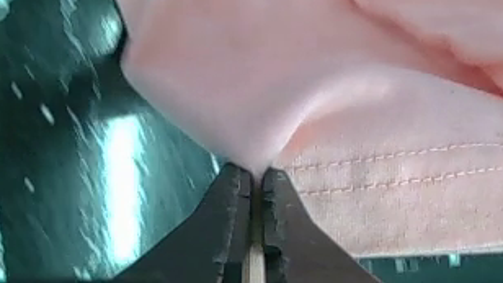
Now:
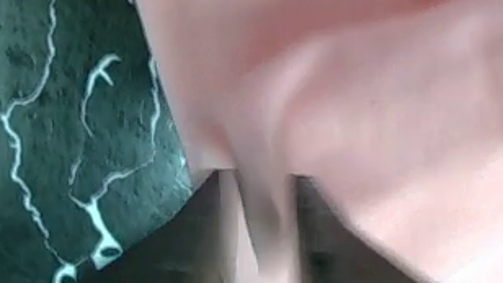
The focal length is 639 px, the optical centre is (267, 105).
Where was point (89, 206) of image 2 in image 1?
out of view
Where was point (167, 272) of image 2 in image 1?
on the gripper
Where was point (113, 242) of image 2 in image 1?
out of view
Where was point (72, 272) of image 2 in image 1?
out of view
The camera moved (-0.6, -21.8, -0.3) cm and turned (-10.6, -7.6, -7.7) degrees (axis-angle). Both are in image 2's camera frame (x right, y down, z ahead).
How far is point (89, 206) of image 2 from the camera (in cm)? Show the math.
In image 1: out of view, so can't triangulate
Estimated depth ≈ 21.5 cm
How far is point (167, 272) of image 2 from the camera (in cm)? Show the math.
In image 1: it moves with the camera, so can't triangulate
Estimated depth ≈ 8.5 cm
